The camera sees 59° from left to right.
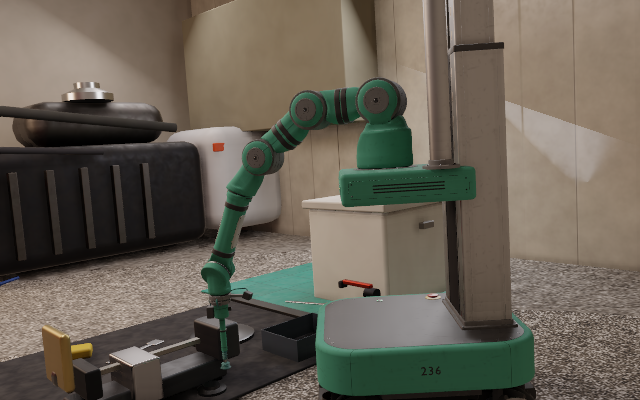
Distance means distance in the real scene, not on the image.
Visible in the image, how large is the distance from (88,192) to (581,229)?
3084 millimetres

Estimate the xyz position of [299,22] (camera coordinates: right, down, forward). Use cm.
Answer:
(-14.6, -126.4, 406.2)

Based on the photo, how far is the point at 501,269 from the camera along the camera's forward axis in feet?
4.721

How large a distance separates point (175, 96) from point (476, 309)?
4.655 metres

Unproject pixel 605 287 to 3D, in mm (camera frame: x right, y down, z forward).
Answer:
(1345, 412, 2687)

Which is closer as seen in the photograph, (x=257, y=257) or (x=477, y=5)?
(x=477, y=5)

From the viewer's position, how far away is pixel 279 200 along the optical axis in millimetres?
4945

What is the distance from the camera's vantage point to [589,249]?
10.199 ft

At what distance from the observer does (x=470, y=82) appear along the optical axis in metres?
1.396

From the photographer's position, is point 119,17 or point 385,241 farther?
point 119,17

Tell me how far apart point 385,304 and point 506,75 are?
2128 millimetres

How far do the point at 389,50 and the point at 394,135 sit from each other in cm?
263.7

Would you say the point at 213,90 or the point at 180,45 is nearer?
the point at 213,90

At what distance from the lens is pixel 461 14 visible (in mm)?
1396

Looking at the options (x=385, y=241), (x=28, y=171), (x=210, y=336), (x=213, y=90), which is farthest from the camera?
(x=213, y=90)

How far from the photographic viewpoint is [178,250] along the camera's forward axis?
4.472 m

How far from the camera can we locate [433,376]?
1.341m

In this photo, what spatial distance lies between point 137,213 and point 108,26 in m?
1.967

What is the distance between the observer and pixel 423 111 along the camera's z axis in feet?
12.438

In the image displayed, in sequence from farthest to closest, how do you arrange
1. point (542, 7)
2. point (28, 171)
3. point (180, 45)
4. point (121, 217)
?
1. point (180, 45)
2. point (121, 217)
3. point (28, 171)
4. point (542, 7)

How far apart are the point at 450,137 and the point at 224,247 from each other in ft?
2.442

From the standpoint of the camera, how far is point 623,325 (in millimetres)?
2160

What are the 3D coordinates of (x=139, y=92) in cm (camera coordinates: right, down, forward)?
(-167.3, -99.7, 528.9)
